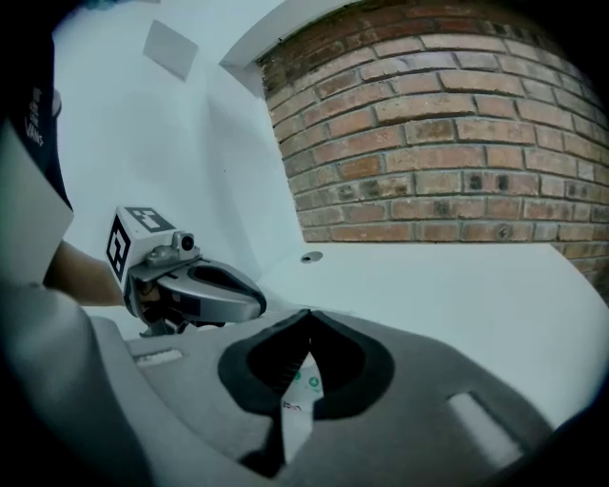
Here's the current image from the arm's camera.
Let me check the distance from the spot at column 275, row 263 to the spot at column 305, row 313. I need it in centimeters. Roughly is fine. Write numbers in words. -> thirty-five centimetres
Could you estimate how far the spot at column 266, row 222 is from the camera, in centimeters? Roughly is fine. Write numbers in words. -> forty-two centimetres
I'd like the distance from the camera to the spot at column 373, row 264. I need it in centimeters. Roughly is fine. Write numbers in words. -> thirty-two centimetres
